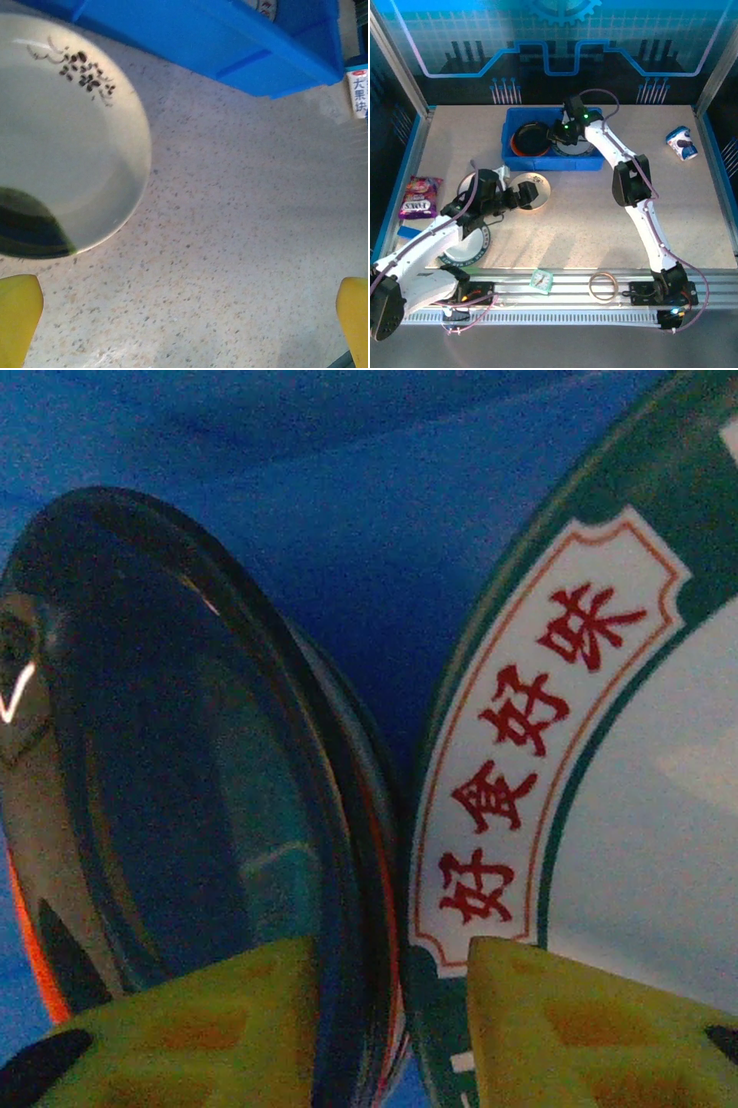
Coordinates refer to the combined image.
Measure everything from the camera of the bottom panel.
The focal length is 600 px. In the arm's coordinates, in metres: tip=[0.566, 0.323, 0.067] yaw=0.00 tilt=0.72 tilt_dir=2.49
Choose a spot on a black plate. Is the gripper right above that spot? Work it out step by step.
Black plate: pixel (166, 768)
Spot straight below the gripper: (392, 968)
Error right in the image ~ -0.068 m
Error up in the image ~ 0.028 m
Image right, in the arm's axes = (cos(yaw), sin(yaw)) = (cos(0.00), sin(0.00)) = (1.000, 0.000)
Image up, in the arm's axes = (-sin(yaw), cos(yaw)) = (0.000, 1.000)
Move = error right * image right + error up * image up = -0.068 * (1.000, 0.000) + 0.028 * (0.000, 1.000) = (-0.068, 0.028) m
New position = tip + move = (0.566, 0.323) + (-0.068, 0.028) = (0.498, 0.351) m
Distance to move = sqrt((-0.068)**2 + 0.028**2) = 0.074 m
Lined up (within 0.02 m)? 0.074 >= 0.02, so no
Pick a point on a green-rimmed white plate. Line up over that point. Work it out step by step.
Green-rimmed white plate: pixel (689, 756)
Spot straight below the gripper: (392, 968)
Error right in the image ~ 0.038 m
Error up in the image ~ 0.032 m
Image right, in the arm's axes = (cos(yaw), sin(yaw)) = (cos(0.00), sin(0.00)) = (1.000, 0.000)
Image up, in the arm's axes = (-sin(yaw), cos(yaw)) = (0.000, 1.000)
Move = error right * image right + error up * image up = 0.038 * (1.000, 0.000) + 0.032 * (0.000, 1.000) = (0.038, 0.032) m
New position = tip + move = (0.566, 0.323) + (0.038, 0.032) = (0.604, 0.355) m
Distance to move = sqrt(0.038**2 + 0.032**2) = 0.050 m
Lined up already (within 0.02 m)? 0.050 >= 0.02, so no
